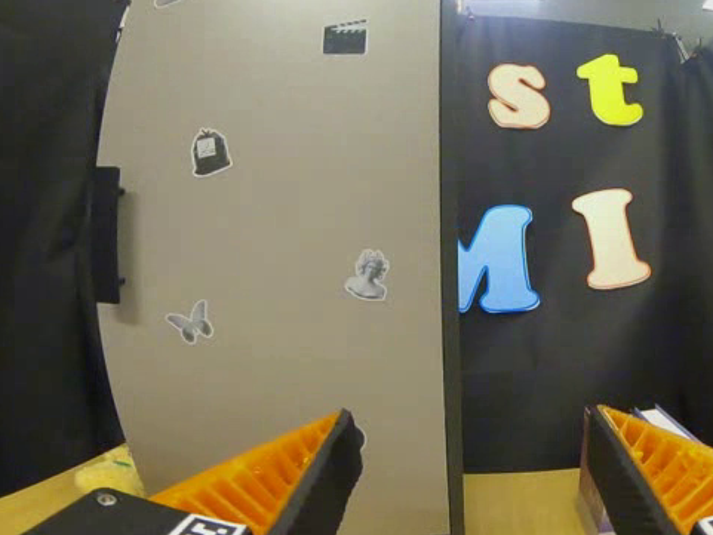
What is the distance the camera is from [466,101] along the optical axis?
1187mm

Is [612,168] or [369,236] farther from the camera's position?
[612,168]

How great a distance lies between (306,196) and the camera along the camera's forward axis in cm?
45.4

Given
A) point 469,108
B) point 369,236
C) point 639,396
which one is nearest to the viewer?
point 369,236

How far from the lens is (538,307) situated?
107.8 centimetres

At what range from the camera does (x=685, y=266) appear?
0.984 m

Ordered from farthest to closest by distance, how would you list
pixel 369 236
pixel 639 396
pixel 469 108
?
pixel 469 108, pixel 639 396, pixel 369 236

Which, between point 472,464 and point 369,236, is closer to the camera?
point 369,236

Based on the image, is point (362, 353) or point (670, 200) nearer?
point (362, 353)

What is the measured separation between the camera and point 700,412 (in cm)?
86.7

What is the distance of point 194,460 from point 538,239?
37.69 inches

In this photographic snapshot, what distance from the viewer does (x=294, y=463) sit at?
0.134 metres

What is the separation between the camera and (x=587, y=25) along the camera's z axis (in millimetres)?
1166

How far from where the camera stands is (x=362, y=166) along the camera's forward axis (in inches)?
17.57

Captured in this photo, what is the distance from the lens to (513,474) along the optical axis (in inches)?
32.89

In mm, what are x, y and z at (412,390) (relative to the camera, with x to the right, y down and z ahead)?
(51, 141, 459)

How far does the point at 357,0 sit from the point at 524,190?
83.7 cm

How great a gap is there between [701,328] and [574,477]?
1.743ft

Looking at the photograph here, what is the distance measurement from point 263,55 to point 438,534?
0.634 m

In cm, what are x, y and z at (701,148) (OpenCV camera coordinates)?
(91.8, -34.3, 97.6)

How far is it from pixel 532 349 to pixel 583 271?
252mm

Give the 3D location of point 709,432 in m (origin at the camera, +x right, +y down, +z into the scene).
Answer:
(0.786, 0.490, 0.826)

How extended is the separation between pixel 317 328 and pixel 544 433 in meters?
0.838
